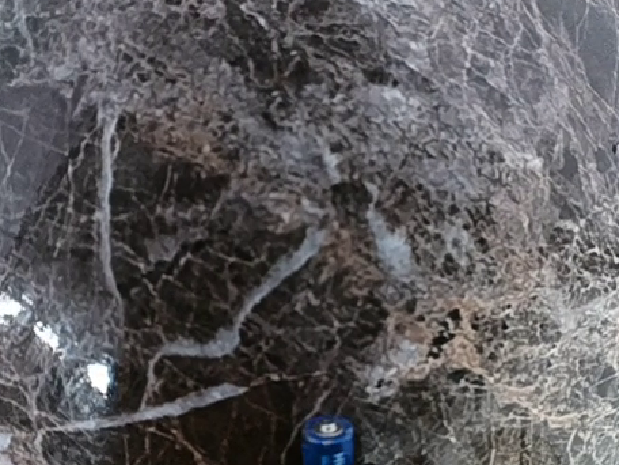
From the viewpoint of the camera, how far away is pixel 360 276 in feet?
0.291

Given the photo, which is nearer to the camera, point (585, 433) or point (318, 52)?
point (318, 52)

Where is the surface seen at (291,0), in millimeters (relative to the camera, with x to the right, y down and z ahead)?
(-4, -42, 78)

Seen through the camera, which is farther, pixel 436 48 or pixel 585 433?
pixel 585 433

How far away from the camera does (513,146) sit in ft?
0.298

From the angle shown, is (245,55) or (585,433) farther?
(585,433)

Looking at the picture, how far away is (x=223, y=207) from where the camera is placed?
0.082m

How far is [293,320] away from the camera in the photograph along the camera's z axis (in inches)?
3.45

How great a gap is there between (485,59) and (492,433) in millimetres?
87

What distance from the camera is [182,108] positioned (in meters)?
0.078

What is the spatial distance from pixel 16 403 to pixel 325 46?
94 mm

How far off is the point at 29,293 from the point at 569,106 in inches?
4.74

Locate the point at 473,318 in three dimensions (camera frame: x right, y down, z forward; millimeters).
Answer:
(35, 19, 95)

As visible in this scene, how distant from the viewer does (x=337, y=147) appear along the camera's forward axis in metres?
0.084

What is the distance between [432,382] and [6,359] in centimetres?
9.0

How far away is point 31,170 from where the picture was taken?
2.93 inches

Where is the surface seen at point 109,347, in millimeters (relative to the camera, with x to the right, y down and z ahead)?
(-38, 22, 82)

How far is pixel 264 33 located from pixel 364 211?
38mm

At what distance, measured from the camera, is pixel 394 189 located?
0.087m

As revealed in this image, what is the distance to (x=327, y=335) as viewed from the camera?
8.9cm

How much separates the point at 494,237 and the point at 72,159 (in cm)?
8.5
